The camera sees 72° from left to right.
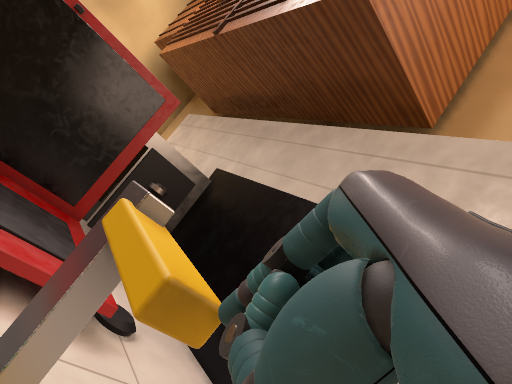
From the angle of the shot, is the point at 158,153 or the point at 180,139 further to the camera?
the point at 180,139

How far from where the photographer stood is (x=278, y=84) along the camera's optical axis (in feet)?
5.525

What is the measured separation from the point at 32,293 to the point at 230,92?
5.699 ft

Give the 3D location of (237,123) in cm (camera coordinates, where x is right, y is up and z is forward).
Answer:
(-9.7, 36.0, 186.3)

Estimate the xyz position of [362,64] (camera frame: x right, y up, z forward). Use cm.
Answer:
(36.0, 43.2, 120.1)

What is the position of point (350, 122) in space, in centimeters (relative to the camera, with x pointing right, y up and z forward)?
(41.6, 30.6, 156.2)

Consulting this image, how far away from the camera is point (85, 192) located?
1039 mm

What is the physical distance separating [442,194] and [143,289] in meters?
0.862

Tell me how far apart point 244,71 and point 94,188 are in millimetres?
1041

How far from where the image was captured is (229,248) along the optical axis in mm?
1045

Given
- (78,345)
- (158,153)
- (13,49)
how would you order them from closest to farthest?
(78,345)
(13,49)
(158,153)

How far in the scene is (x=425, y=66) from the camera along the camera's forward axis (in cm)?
115.8

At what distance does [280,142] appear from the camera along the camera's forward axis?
148.0 centimetres

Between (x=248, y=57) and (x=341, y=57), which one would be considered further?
(x=248, y=57)

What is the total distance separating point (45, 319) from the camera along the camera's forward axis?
0.801 feet

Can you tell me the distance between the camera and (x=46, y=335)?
24.6 centimetres

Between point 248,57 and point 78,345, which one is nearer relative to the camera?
point 78,345

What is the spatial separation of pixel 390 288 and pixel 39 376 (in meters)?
0.274

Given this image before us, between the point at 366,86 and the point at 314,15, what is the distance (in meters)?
0.314

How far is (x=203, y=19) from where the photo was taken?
2.036 metres

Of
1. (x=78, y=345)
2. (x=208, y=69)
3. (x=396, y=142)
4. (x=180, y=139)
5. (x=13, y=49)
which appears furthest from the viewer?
(x=180, y=139)

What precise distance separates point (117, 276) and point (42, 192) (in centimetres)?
86.9

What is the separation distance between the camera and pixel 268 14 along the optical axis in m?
1.336
